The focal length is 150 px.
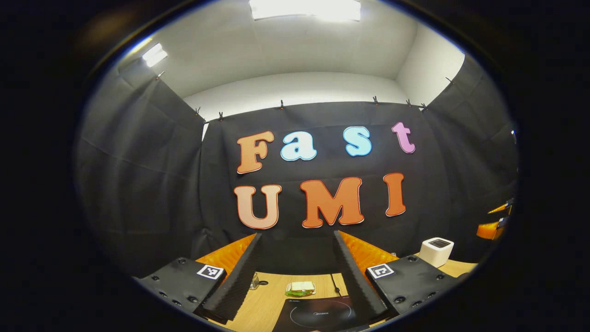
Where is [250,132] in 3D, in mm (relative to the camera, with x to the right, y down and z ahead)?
(-331, -296, 1040)

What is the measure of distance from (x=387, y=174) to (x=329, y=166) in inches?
14.51

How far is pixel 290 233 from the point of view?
2.549ft

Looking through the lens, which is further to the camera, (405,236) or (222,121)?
(222,121)

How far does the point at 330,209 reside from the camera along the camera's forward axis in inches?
30.31

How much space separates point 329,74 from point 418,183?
7.545 feet

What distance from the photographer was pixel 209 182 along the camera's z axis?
2.925ft

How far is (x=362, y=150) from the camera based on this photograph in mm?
832

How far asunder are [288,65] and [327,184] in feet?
7.671

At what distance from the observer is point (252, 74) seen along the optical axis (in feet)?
6.961

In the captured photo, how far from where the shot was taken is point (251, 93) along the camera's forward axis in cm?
211.5

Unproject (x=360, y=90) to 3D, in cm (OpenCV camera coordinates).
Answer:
(98.9, -130.8, 177.1)

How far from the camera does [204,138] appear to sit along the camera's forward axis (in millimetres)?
1040

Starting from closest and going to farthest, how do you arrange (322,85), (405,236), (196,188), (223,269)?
(223,269) < (405,236) < (196,188) < (322,85)

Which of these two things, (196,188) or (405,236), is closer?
(405,236)

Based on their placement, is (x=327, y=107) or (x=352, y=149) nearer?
(x=352, y=149)

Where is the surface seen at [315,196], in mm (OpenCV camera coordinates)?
(119, 186, 803)

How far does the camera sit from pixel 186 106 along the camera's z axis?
0.890m

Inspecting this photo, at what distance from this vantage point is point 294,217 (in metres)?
0.795

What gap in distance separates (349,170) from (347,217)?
1.014ft

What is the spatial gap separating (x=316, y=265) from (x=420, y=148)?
3.627ft

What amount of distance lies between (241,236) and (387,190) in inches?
37.77

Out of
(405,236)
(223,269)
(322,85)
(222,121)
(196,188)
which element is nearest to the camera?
(223,269)
